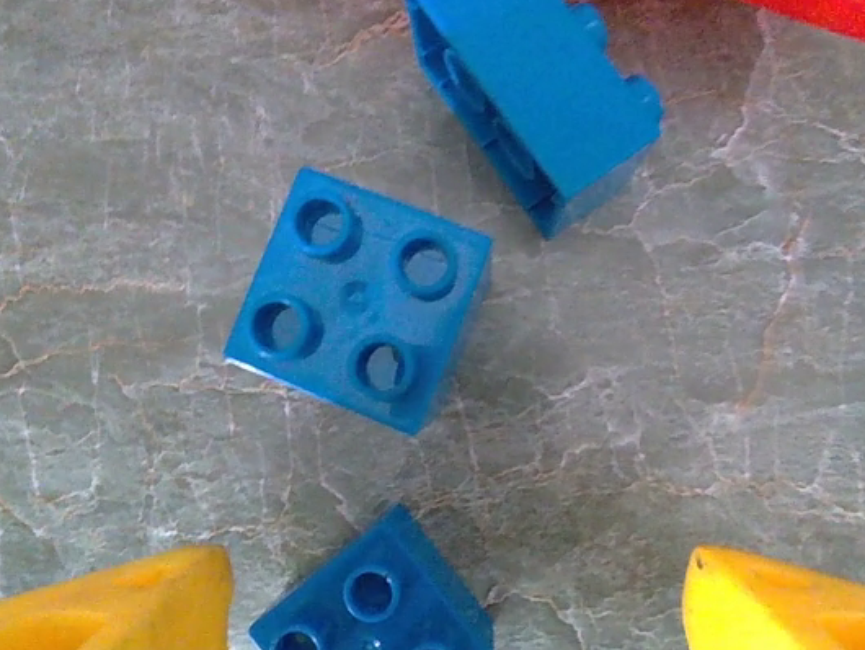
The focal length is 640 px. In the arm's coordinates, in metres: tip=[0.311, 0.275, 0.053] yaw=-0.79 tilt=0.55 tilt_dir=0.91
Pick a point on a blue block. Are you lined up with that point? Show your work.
Blue block: pixel (376, 644)
Going straight down, the gripper lands at: (473, 527)
Gap right in the picture ≈ -0.015 m
Gap up in the picture ≈ -0.016 m
Picture right, in the arm's axes = (cos(yaw), sin(yaw)) = (cos(-0.79), sin(-0.79)) = (0.704, -0.710)
Picture up, in the arm's axes = (-sin(yaw), cos(yaw)) = (0.710, 0.704)
Move = gap right × picture right + gap up × picture up = -0.015 × (0.704, -0.710) + (-0.016) × (0.710, 0.704) = (-0.022, -0.001) m
Goal = tip + move = (0.311, 0.275) + (-0.022, -0.001) = (0.289, 0.274) m
Distance to move = √((-0.022)² + (-0.001)²) = 0.022 m
Lined up (within 0.02 m)? 0.022 ≥ 0.02, so no
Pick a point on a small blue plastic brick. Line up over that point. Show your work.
Small blue plastic brick: pixel (513, 57)
Going straight down, the gripper lands at: (473, 527)
Gap right in the picture ≈ 0.009 m
Gap up in the picture ≈ 0.081 m
Picture right, in the arm's axes = (cos(yaw), sin(yaw)) = (cos(-0.79), sin(-0.79)) = (0.704, -0.710)
Picture up, in the arm's axes = (-sin(yaw), cos(yaw)) = (0.710, 0.704)
Move = gap right × picture right + gap up × picture up = 0.009 × (0.704, -0.710) + 0.081 × (0.710, 0.704) = (0.064, 0.051) m
Goal = tip + move = (0.311, 0.275) + (0.064, 0.051) = (0.375, 0.326) m
Distance to move = √(0.064² + 0.051²) = 0.082 m
Lined up to begin with (within 0.02 m)? 0.082 ≥ 0.02, so no
